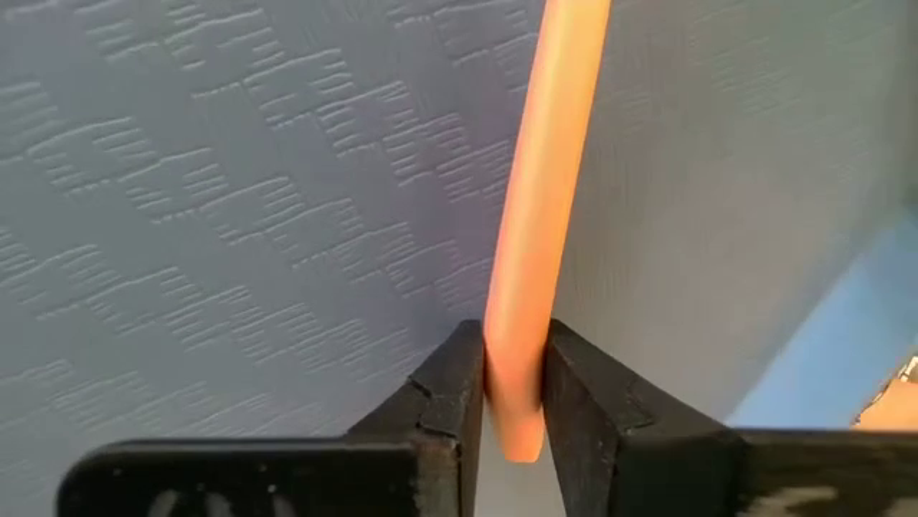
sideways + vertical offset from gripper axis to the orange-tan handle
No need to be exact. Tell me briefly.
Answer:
Move 0.00 m right and 0.03 m up to align with the orange-tan handle.
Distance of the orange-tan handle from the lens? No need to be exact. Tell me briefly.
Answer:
Depth: 0.08 m.
